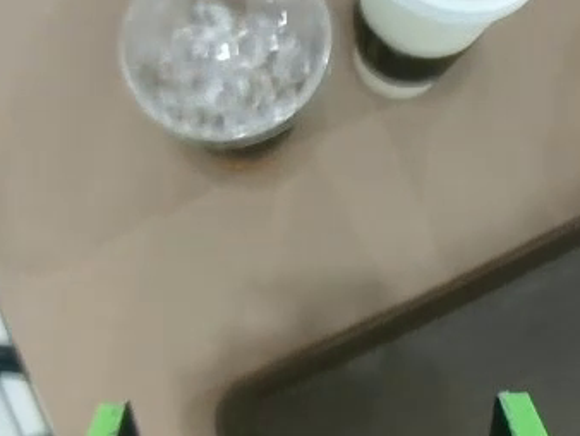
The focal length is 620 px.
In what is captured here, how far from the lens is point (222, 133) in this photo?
0.243m

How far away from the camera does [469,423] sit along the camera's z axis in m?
0.373

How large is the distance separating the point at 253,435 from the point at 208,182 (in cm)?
16.1

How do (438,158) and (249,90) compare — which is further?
(438,158)

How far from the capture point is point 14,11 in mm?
417

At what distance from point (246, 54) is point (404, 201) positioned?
0.614 feet

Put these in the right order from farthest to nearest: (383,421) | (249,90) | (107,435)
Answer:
(383,421), (249,90), (107,435)

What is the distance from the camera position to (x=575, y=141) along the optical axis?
40.2 cm

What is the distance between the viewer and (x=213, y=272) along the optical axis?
0.391m

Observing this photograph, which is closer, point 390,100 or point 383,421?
point 383,421

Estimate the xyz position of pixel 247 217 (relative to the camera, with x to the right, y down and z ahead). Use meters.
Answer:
(-0.027, -0.001, 0.395)

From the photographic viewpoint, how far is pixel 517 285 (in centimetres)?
38.5

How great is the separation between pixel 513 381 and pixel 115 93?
1.072 ft

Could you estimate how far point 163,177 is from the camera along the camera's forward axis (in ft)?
1.310

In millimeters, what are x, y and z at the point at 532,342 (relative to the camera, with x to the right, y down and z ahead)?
(157, 82, 379)

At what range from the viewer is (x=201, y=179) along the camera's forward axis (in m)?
0.399

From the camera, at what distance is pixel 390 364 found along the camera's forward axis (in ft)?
1.243

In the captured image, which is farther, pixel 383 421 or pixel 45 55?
pixel 45 55

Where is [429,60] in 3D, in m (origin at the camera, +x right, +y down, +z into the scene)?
(0.074, -0.085, 0.322)

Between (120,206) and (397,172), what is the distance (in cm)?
18.1

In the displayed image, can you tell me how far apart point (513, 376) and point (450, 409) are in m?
0.047

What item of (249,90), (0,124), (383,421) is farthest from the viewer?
(0,124)

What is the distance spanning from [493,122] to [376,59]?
106 millimetres
